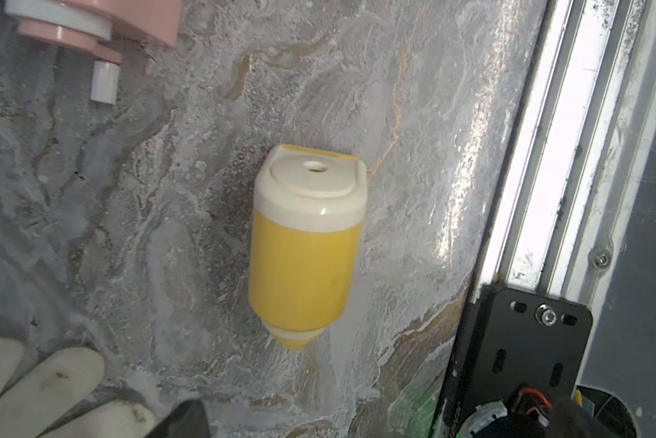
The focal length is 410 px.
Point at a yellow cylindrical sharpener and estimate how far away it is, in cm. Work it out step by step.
Position in the image: (311, 191)
Edge pixels: (251, 240), (356, 258)
Size in pixels = √((356 − 251)² + (258 − 240)²) = 107 px
True size ≈ 4.4 cm
Depth = focal length × true size ÷ size in pixels = 410 × 4.4 ÷ 107 = 16.9 cm
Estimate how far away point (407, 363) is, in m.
0.27
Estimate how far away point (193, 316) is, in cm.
24.9
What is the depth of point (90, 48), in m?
0.18
